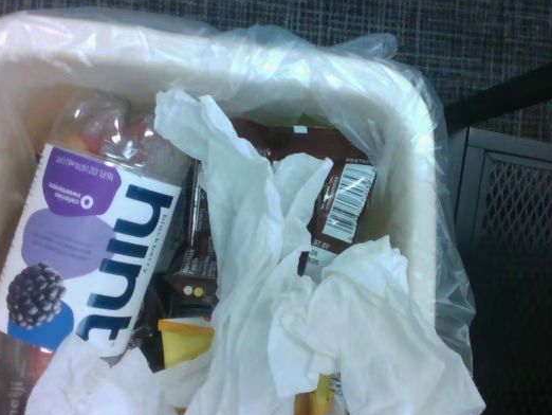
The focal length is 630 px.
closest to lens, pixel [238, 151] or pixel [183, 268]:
pixel [238, 151]
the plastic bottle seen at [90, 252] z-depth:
13.1 inches
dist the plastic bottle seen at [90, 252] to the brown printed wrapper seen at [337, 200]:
5.2 inches
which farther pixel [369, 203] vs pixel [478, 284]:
pixel [478, 284]
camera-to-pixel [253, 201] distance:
12.3 inches
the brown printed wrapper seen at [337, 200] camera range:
13.3 inches
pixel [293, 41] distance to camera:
12.4 inches
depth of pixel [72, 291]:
13.2 inches
